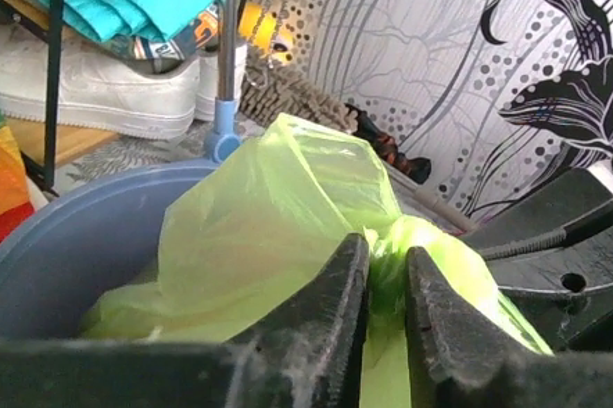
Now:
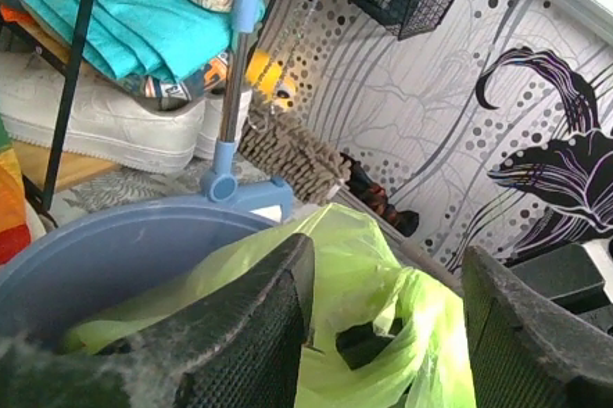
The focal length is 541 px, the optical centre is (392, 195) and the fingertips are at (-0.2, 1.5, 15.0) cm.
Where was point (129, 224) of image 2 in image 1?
[128, 191]
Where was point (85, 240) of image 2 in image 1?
[84, 211]
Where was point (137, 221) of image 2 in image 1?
[136, 187]
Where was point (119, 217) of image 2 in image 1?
[117, 184]
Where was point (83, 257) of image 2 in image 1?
[85, 228]
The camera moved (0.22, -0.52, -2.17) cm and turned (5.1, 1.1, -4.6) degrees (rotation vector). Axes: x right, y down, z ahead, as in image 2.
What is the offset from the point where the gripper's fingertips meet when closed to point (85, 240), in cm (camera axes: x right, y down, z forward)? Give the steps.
Same point in image 1: (84, 211)
Lens distortion: small
Corrected for the turn = (84, 211) rotated by (-5.1, -1.1, 4.6) degrees = (66, 234)
Parallax in x = 66 − 85 = -19 px
Pixels from centre = 66 − 392 = -326 px
Depth = (focal length × move right − pixels from centre × move ahead) / parallax = (541 × 0.22 − (-326) × (-2.17)) / (-19) = (119.02 − 707.42) / (-19) = -588.4 / (-19) = 31.0 cm
Right of the camera ≈ -17.8 cm
Down from the camera ≈ 2.6 cm
From the fingertips = (right, down, depth) − fingertips = (-17.8, 2.6, 31.0) − (-0.2, 1.5, 15.0) = (-17.6, 1.1, 16.0) cm
Between the fingers? no
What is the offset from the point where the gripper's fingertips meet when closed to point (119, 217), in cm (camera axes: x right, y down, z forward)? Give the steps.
Same point in image 1: (117, 184)
Lens distortion: small, but the point shifts too little to triangulate reliably
Estimated depth ≈ 33.1 cm
Right of the camera = (x − centre x) × depth / focal length = (119 − 392) × 33.1 / 541 = -16.7 cm
Down from the camera = (y − centre y) × depth / focal length = (217 − 195) × 33.1 / 541 = 1.3 cm
From the fingertips = (right, down, depth) − fingertips = (-16.7, 1.3, 33.1) − (-0.2, 1.5, 15.0) = (-16.5, -0.2, 18.1) cm
Between the fingers? no
